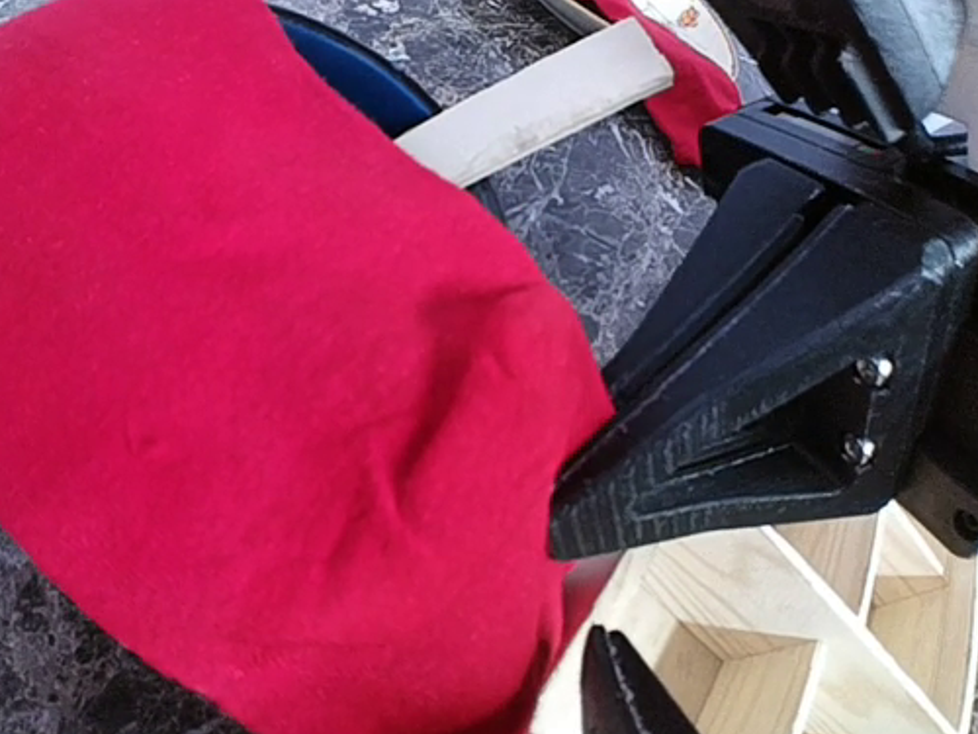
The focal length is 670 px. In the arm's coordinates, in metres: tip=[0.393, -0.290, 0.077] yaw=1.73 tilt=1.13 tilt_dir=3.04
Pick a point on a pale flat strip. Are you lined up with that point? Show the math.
Pale flat strip: pixel (534, 100)
Spot straight below the gripper: (349, 685)
Offset right in the image ≈ -0.010 m (as if seen from straight overhead; perspective puts the point's pixel right of the landing spot)
Offset up in the image ≈ 0.080 m
Image right, in the arm's axes = (cos(yaw), sin(yaw)) = (cos(1.73), sin(1.73)) = (-0.159, 0.987)
Image up, in the arm's axes = (-sin(yaw), cos(yaw)) = (-0.987, -0.159)
Move = offset right × image right + offset up × image up = -0.010 × (-0.159, 0.987) + 0.080 × (-0.987, -0.159) = (-0.077, -0.023) m
Target = tip + move = (0.393, -0.290) + (-0.077, -0.023) = (0.316, -0.313) m
Distance to move = √((-0.077)² + (-0.023)²) = 0.080 m
Lined up (within 0.02 m)? 0.080 ≥ 0.02, so no
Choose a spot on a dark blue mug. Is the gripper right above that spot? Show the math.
Dark blue mug: pixel (358, 67)
Spot straight below the gripper: (349, 685)
Offset right in the image ≈ -0.037 m
Offset up in the image ≈ 0.092 m
Image right, in the arm's axes = (cos(yaw), sin(yaw)) = (cos(1.73), sin(1.73)) = (-0.159, 0.987)
Image up, in the arm's axes = (-sin(yaw), cos(yaw)) = (-0.987, -0.159)
Move = offset right × image right + offset up × image up = -0.037 × (-0.159, 0.987) + 0.092 × (-0.987, -0.159) = (-0.085, -0.051) m
Target = tip + move = (0.393, -0.290) + (-0.085, -0.051) = (0.308, -0.341) m
Distance to move = √((-0.085)² + (-0.051)²) = 0.099 m
Lined up (within 0.02 m)? 0.099 ≥ 0.02, so no
